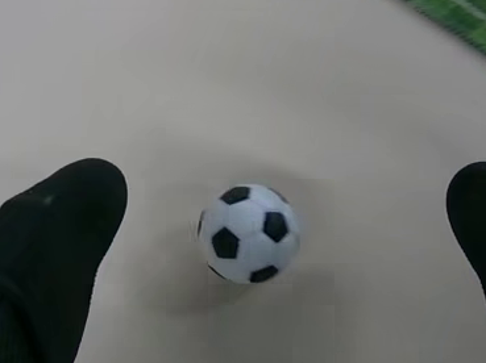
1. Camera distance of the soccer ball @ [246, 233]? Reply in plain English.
Along the camera's viewing axis, the soccer ball @ [246, 233] is 10.4 centimetres out.
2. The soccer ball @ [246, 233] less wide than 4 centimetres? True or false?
true
